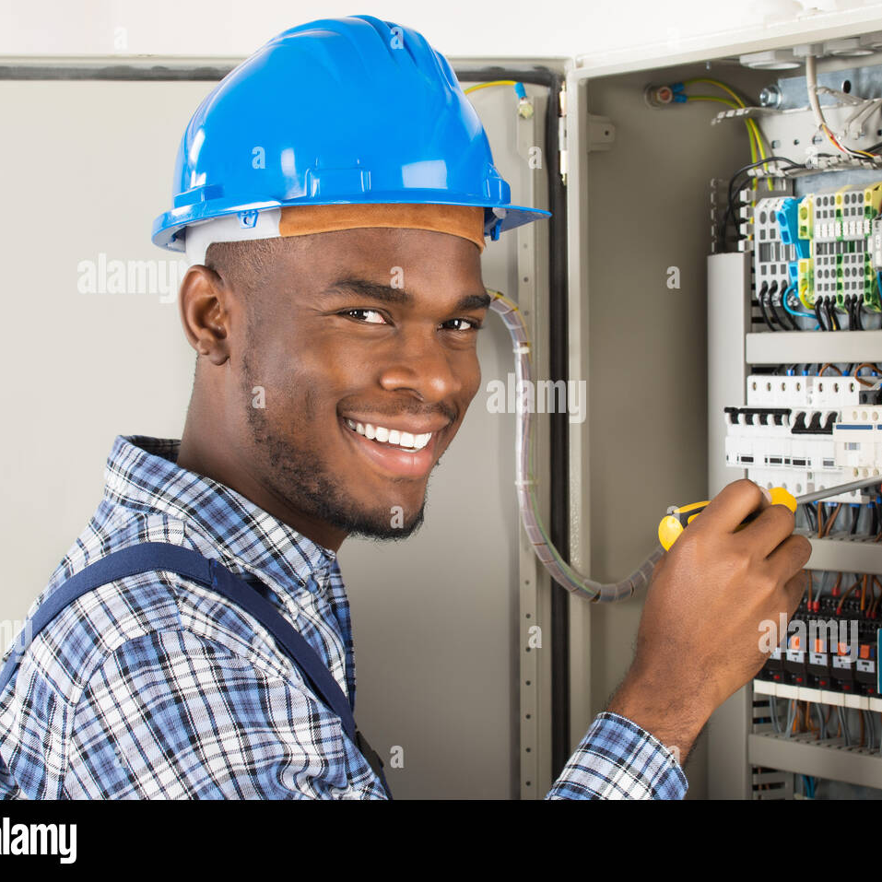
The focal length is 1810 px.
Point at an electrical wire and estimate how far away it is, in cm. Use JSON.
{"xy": [531, 481], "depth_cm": 154.4}
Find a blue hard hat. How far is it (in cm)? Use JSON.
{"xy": [336, 131], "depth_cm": 121.3}
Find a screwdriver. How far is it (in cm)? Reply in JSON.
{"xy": [775, 498], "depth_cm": 135.8}
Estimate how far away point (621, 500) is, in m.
1.591
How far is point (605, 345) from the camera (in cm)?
158.4
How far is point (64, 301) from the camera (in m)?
1.502
